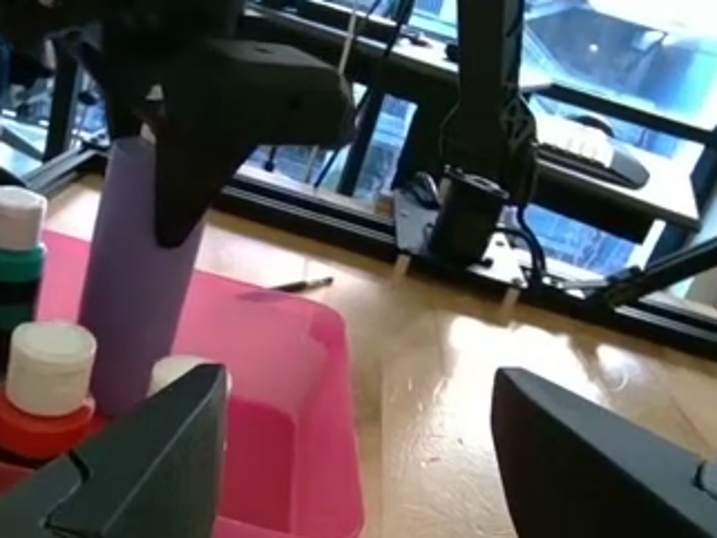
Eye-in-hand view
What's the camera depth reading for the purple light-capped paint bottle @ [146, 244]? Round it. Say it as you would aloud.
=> Thirty-two centimetres.
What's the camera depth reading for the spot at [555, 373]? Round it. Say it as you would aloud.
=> Fifty-nine centimetres.
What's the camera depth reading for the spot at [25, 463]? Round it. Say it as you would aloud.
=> Twenty-three centimetres.
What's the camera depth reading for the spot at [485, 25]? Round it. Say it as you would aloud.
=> Fifty-three centimetres.
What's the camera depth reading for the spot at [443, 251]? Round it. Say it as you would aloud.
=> Seventy centimetres.
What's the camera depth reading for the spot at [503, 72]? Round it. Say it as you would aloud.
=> Fifty-seven centimetres.
